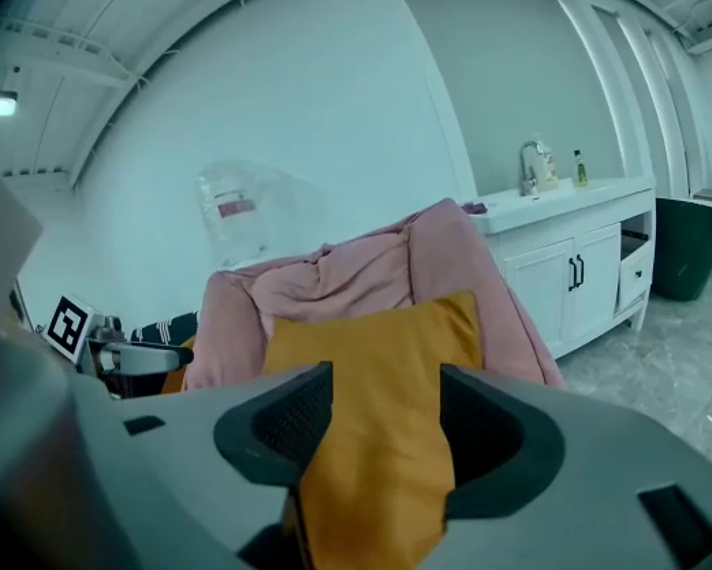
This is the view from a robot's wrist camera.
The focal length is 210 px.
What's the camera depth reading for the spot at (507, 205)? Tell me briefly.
28.6 inches or so.
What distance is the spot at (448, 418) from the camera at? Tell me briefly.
Its depth is about 3.6 inches.
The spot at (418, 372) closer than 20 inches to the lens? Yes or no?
yes
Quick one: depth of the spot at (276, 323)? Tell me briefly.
17.7 inches.
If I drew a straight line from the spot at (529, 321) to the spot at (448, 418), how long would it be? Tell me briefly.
It comes to 8.6 inches.
